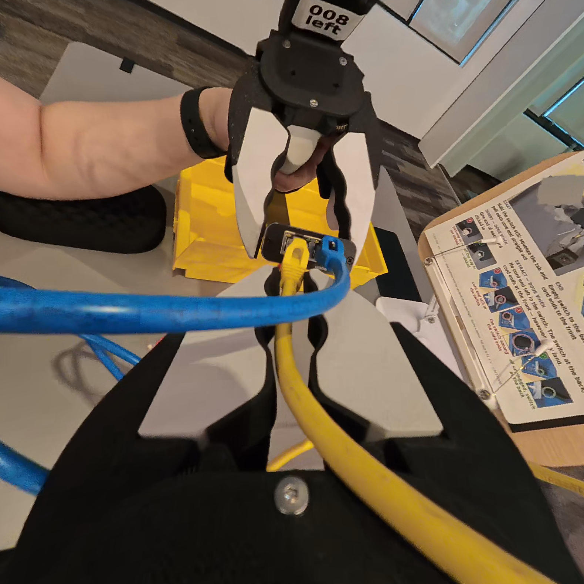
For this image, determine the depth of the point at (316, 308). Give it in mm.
79 mm
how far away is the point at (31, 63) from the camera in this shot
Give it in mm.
1413 mm
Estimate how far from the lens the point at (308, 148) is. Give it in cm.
21.9 cm
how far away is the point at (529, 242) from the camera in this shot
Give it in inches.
14.7 in
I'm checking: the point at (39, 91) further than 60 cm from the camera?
yes
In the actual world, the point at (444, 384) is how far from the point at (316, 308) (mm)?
37 mm
